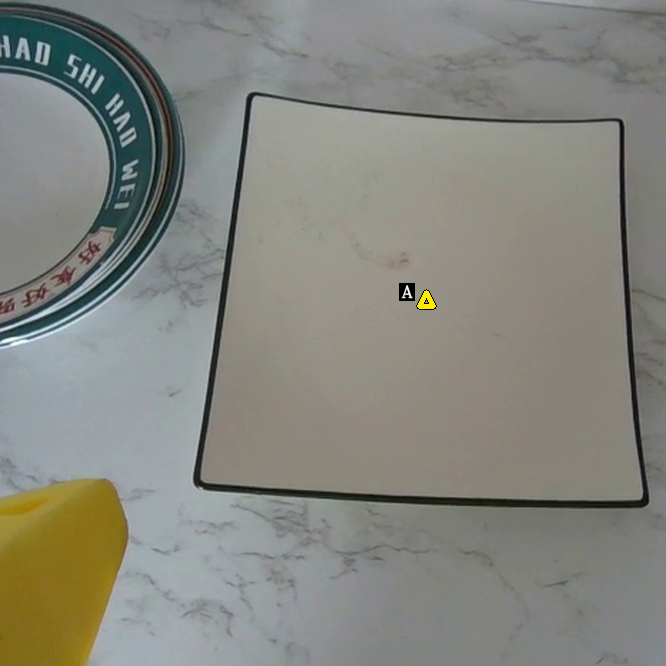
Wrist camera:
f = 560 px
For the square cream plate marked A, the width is 22.1 cm.
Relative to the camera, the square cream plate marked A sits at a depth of 31.1 cm.
